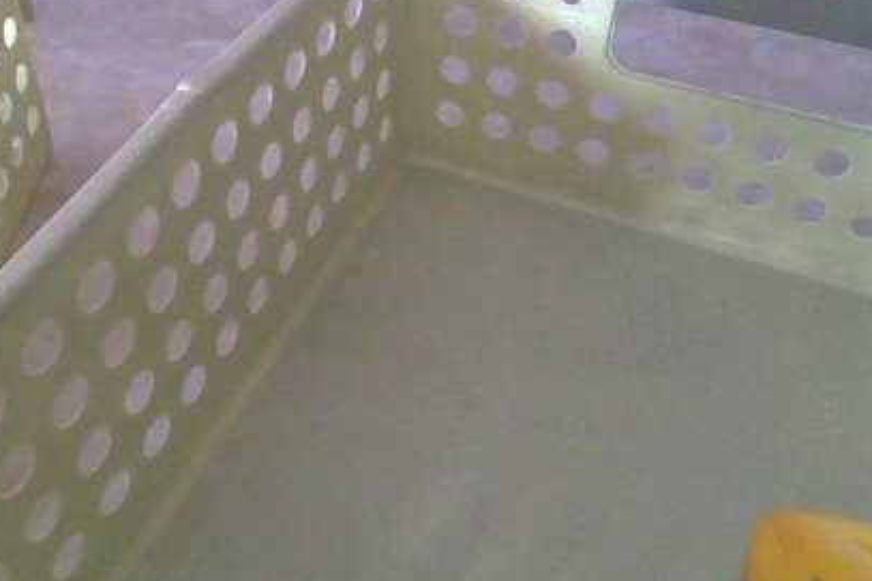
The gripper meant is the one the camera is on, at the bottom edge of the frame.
Along the gripper's pointing direction, how far is the fingertip plane from the yellow basket seen at (500, 421)? Answer in cm. Roughly is fine.
approx. 9 centimetres

Q: lateral offset of the yellow basket seen at (500, 421) from the end effector's fingertips. Answer in cm. Roughly is fine.
right: 4 centimetres

